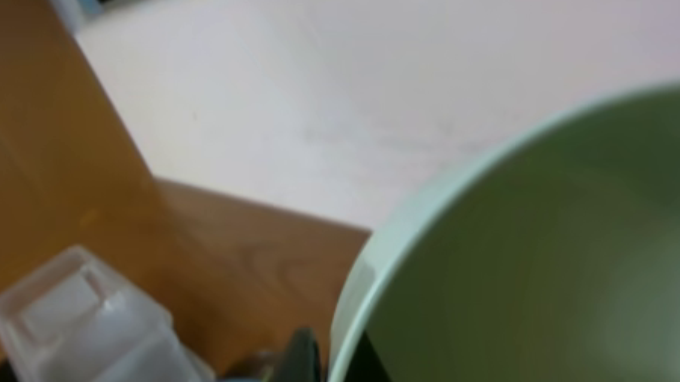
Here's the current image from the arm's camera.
the spot at column 14, row 348 distance from viewpoint: 52.6 cm
how much farther the spot at column 117, row 3 is than the spot at column 296, row 130: 20.6 cm
depth order the spot at column 216, row 67 vs the spot at column 92, row 160 - farther: the spot at column 92, row 160
measured depth of the spot at column 213, row 46: 66.6 cm
